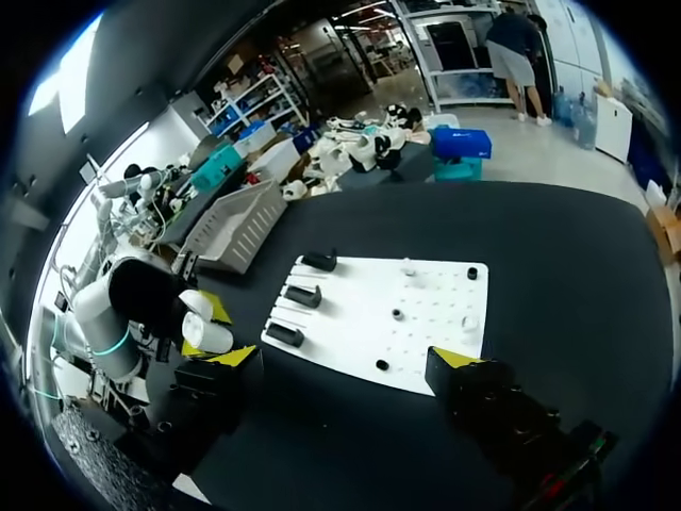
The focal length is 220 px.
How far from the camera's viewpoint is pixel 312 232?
0.43 m

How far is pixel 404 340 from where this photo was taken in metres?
0.23

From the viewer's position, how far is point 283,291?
1.179ft

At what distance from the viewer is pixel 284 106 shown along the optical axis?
9.228 feet

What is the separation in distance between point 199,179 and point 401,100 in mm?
3286

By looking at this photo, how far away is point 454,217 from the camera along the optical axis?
302mm

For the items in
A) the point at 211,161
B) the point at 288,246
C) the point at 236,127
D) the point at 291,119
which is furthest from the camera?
the point at 236,127

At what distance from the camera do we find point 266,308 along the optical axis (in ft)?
1.20

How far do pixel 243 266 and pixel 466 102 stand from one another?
308.8 cm

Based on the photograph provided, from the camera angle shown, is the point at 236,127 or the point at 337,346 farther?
the point at 236,127

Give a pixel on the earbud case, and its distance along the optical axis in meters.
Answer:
(210,336), 0.142 meters

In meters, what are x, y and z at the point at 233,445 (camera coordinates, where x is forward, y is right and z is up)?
(0.233, -0.173, -0.276)

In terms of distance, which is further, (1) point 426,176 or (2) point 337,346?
(1) point 426,176

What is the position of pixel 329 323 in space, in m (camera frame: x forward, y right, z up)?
(0.286, -0.021, -0.073)

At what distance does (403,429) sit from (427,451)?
37 millimetres

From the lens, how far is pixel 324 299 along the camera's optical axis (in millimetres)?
312

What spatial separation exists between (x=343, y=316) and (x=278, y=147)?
185.7 centimetres

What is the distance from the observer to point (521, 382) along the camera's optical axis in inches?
5.90
